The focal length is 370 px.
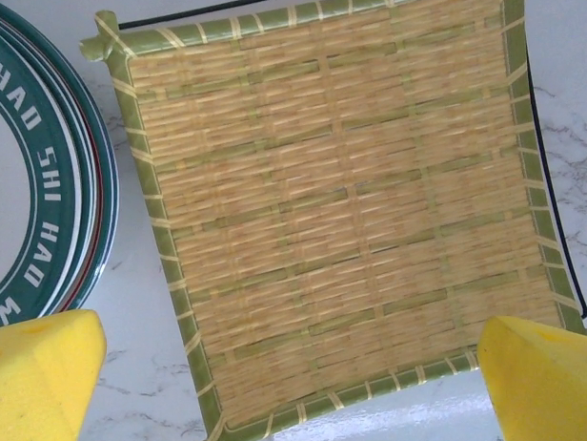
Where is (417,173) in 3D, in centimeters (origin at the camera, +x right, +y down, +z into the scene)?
(6.8, -2.6, 20.5)

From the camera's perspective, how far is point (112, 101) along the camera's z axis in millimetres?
202

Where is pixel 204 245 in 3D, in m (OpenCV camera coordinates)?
(-0.046, 0.013, 0.193)

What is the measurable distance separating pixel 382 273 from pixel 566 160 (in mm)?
141

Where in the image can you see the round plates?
(32,179)

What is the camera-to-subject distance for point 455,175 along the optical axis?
20.7cm

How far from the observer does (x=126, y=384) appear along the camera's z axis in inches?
8.46

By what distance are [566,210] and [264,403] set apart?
21.7cm

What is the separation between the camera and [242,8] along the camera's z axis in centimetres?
20.4

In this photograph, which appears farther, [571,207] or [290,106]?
[571,207]

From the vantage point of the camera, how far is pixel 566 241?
9.32 inches

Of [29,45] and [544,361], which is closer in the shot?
[544,361]

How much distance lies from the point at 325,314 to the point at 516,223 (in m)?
0.118

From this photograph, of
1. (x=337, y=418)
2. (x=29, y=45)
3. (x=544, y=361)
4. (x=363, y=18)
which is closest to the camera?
(x=544, y=361)

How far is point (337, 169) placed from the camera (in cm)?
20.1

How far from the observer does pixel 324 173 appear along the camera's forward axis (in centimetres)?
20.0

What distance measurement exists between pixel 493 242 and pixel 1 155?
0.256 m

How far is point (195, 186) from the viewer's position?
190 mm
